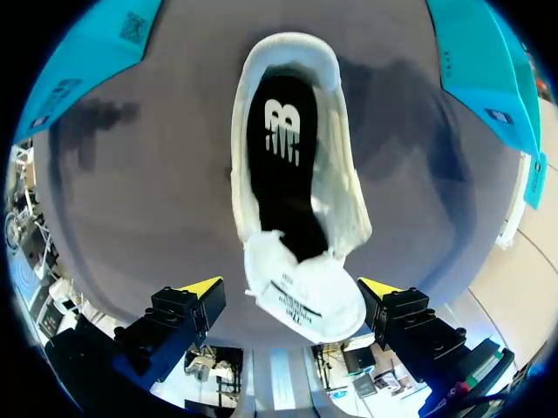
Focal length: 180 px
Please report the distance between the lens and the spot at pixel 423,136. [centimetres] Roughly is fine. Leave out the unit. 19
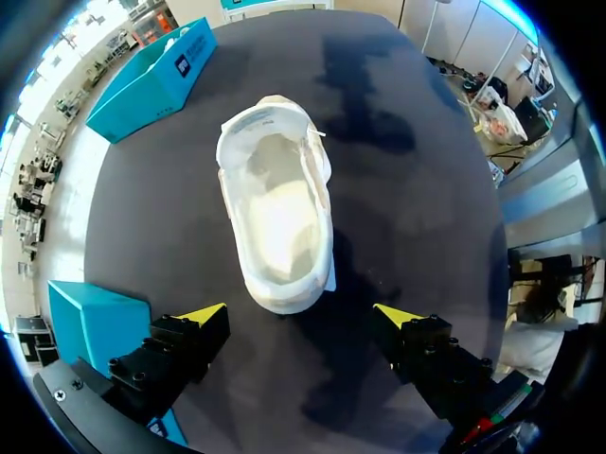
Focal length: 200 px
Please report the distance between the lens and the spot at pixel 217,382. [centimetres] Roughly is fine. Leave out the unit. 22
